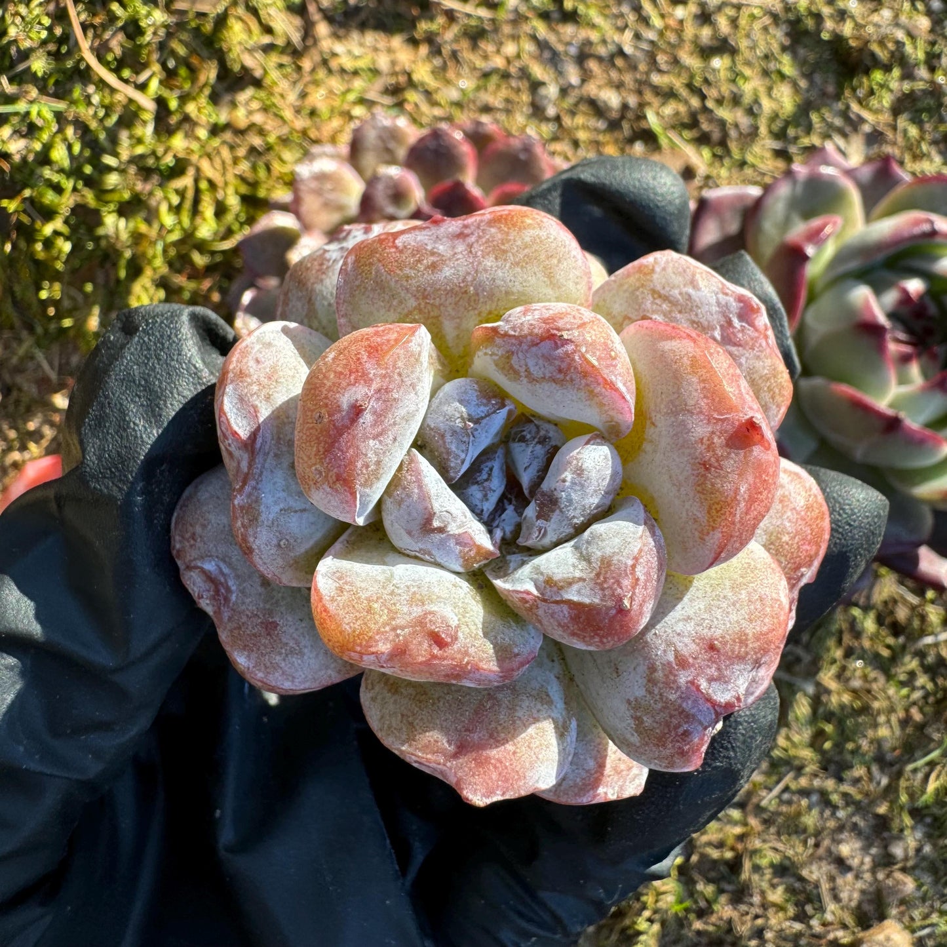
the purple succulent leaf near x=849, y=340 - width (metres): 0.013
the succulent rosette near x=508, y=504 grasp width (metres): 0.060
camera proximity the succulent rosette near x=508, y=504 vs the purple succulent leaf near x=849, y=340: succulent rosette
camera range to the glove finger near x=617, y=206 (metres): 0.174
